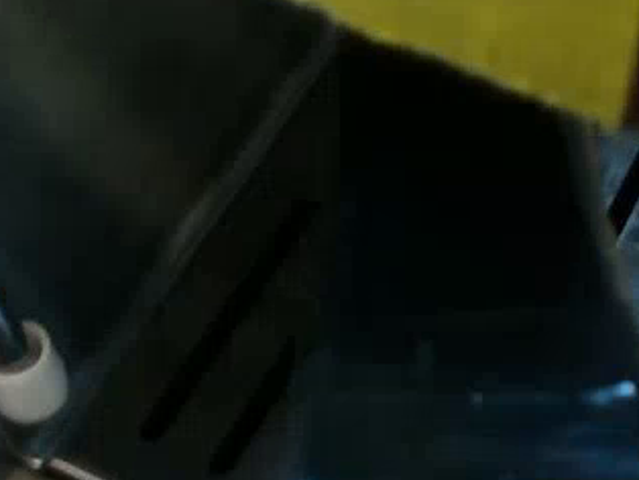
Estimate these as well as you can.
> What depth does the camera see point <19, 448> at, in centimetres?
Roughly 24.3 centimetres from the viewpoint.
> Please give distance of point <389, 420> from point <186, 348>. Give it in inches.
7.0 inches
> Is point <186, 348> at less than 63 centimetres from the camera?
yes
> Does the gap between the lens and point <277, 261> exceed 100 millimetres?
yes
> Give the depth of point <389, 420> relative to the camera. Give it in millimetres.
The camera is 86 millimetres from point <389, 420>.
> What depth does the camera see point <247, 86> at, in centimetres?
The depth is 28.2 centimetres.
